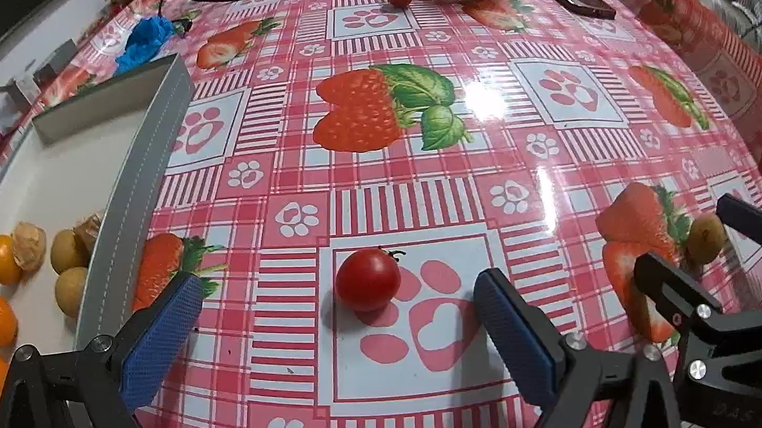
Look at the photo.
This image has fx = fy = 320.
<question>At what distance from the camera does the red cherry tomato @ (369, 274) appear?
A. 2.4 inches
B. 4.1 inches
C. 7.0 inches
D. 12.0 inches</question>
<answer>B.</answer>
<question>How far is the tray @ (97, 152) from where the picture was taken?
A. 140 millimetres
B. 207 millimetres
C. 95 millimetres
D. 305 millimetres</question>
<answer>B.</answer>
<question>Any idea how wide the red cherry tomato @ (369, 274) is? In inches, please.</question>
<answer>0.9 inches</answer>
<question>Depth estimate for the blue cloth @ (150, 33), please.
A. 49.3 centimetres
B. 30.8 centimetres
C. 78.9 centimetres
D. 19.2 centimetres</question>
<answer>B.</answer>
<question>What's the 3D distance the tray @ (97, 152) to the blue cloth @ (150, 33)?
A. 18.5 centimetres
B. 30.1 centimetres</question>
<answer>A.</answer>
